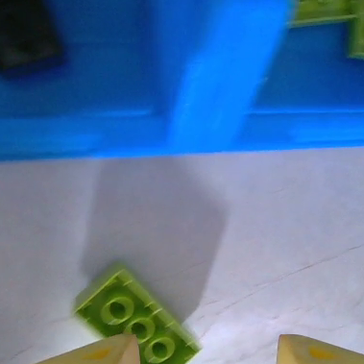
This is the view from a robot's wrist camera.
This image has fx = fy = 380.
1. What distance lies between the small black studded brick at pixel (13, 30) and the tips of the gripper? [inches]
approx 5.9 in
